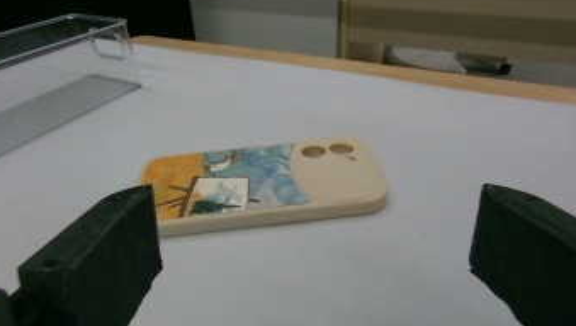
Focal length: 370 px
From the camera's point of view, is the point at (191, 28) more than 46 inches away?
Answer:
yep
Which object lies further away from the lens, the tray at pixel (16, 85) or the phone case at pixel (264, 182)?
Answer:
the tray
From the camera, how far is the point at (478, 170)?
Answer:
roughly 26.3 centimeters
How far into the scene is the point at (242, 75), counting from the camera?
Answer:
roughly 44.5 centimeters
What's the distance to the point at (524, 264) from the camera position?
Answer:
roughly 8.0 centimeters
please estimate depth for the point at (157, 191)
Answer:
roughly 24.4 centimeters
